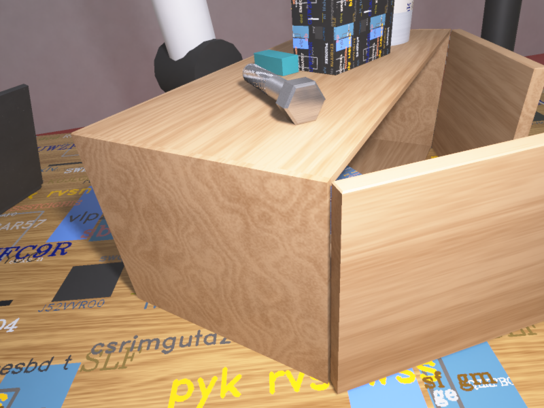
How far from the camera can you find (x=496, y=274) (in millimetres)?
284

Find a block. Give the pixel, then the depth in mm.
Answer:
[277, 62], 415 mm

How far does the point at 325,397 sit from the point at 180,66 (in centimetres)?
46.5

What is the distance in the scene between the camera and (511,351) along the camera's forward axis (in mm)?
329

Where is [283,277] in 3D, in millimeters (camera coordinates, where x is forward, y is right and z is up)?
(271, 9, -54)

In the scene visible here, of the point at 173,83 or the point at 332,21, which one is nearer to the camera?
the point at 332,21

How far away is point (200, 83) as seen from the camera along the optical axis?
0.420 metres

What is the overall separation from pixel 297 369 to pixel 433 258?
16.4cm

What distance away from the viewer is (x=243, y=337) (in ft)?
1.143

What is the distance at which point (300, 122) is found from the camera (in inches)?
11.20

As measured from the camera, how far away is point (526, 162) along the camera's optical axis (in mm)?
229

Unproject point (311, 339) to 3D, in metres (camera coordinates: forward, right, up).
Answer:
(0.295, 0.032, -0.110)

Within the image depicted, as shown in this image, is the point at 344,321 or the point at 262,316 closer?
the point at 344,321

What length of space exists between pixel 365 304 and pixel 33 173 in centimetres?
63.8

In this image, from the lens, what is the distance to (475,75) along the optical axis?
0.490m

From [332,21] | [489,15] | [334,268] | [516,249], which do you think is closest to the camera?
[334,268]

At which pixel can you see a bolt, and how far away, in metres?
(292,96), 0.271 metres

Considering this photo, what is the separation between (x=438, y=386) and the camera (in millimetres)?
308

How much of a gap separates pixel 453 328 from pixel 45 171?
2.541ft
